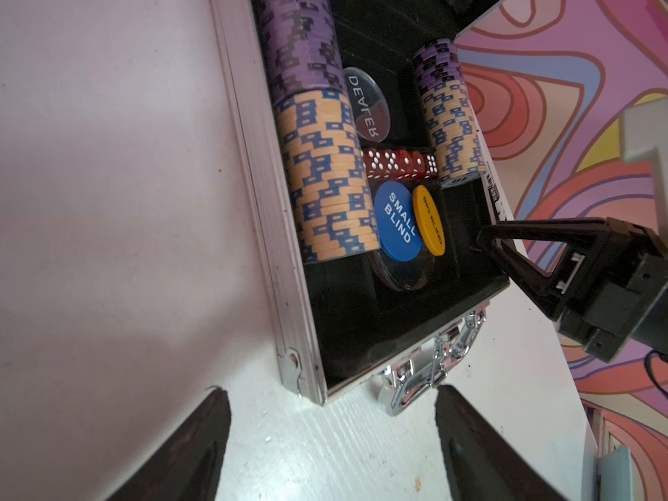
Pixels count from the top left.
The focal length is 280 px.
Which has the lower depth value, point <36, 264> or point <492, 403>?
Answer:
point <36, 264>
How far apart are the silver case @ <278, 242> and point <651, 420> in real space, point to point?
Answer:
approximately 64.1 centimeters
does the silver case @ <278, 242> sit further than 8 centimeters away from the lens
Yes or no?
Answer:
yes
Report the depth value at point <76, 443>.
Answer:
approximately 8.5 centimeters
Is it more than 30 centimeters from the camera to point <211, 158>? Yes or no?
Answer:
no
